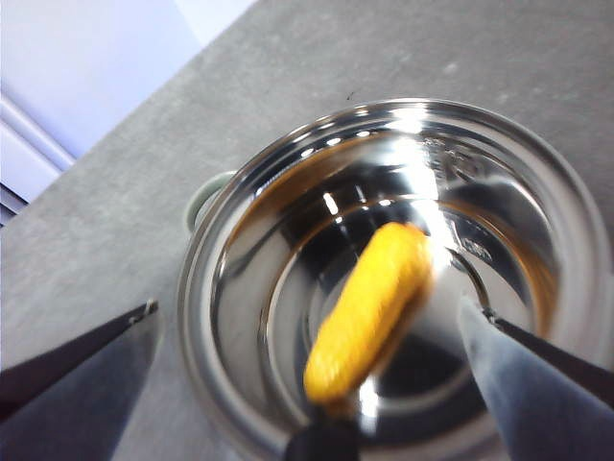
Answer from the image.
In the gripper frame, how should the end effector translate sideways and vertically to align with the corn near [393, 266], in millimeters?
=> It's 52 millimeters right and 53 millimeters down.
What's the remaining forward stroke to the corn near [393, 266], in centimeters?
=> Still 13.9 centimeters.
